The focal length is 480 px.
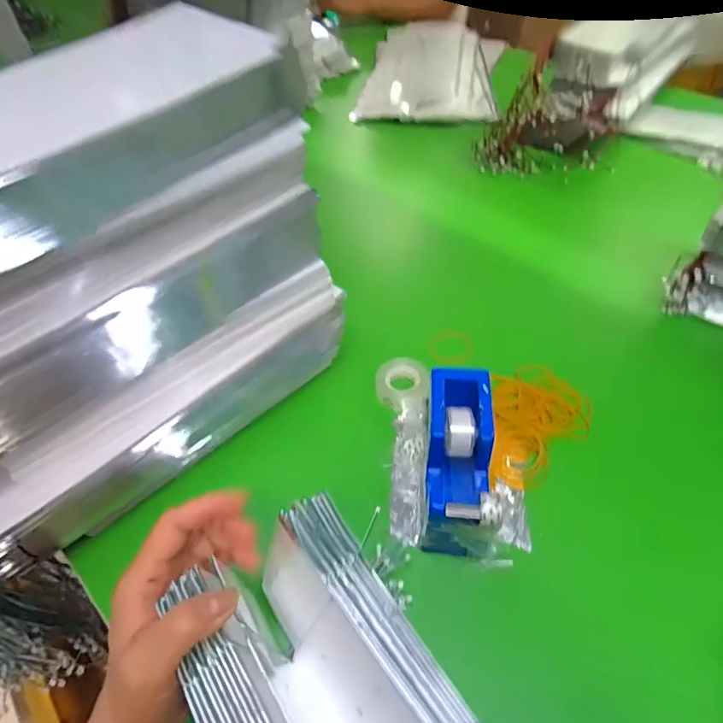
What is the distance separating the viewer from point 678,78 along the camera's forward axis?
1.763m

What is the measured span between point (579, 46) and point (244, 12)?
1.552 feet

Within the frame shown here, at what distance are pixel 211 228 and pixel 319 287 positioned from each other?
10.9cm

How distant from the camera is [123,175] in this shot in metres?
0.254

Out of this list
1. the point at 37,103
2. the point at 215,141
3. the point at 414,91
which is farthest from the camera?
the point at 414,91

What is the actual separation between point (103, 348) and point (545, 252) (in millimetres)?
588

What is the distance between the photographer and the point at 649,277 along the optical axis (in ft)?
1.937

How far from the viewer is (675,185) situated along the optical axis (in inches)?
23.02

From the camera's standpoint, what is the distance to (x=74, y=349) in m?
0.286

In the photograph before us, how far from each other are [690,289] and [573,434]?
205 mm

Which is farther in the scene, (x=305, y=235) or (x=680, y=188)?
(x=680, y=188)

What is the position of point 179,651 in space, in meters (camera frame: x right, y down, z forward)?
(-0.085, 0.136, 0.226)

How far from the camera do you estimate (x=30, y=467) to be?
311 millimetres

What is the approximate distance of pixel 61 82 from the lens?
306 millimetres

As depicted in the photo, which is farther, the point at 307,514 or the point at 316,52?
the point at 316,52

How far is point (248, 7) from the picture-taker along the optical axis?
677mm

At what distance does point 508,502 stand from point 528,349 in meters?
0.331

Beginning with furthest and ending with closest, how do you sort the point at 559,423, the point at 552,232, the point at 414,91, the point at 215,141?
the point at 414,91
the point at 552,232
the point at 559,423
the point at 215,141

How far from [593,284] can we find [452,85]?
0.427m

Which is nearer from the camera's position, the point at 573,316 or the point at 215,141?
the point at 215,141

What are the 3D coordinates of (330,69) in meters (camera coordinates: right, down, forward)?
(-0.059, -0.548, 0.902)

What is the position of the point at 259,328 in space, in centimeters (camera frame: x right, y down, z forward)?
(-7.9, -2.5, 37.2)

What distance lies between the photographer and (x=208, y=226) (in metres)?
0.307
